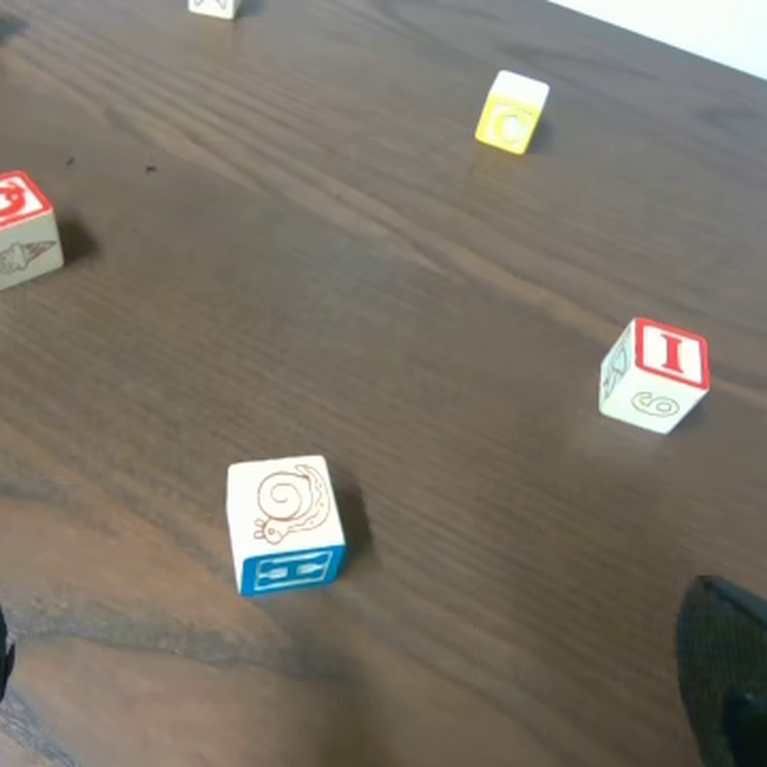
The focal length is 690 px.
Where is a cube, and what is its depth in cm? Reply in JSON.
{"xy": [657, 369], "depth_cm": 25.9}
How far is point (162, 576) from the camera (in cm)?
21.4
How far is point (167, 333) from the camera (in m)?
0.274
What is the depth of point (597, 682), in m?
0.213
